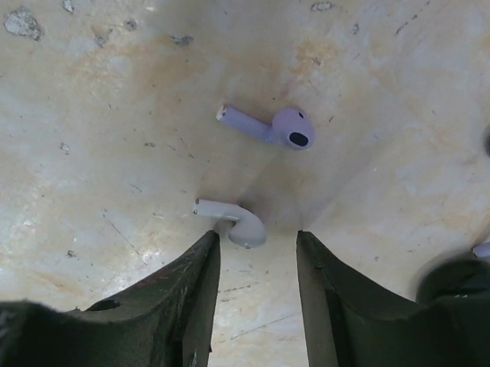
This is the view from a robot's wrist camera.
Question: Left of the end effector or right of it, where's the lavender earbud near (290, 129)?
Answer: Right.

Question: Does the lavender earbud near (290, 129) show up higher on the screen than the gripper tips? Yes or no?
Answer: Yes.

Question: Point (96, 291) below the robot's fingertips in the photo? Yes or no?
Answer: Yes.

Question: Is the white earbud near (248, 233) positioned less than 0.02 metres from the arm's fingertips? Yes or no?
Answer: Yes.

